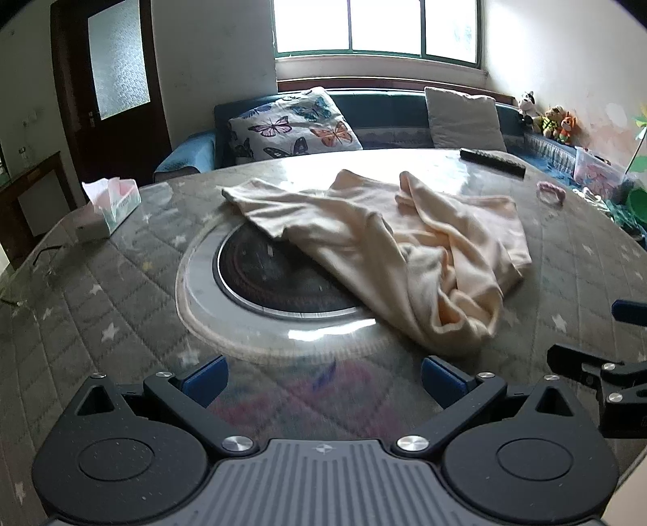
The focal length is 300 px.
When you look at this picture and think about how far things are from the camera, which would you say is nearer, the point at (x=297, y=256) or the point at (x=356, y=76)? The point at (x=297, y=256).
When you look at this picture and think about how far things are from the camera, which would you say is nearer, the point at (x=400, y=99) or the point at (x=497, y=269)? The point at (x=497, y=269).
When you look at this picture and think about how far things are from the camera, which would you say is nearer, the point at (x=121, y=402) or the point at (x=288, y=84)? The point at (x=121, y=402).
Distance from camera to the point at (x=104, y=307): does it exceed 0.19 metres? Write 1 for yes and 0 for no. 1
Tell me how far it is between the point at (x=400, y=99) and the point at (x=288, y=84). Around 0.834 metres.
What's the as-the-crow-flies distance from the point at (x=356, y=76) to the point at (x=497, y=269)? Around 2.405 metres.
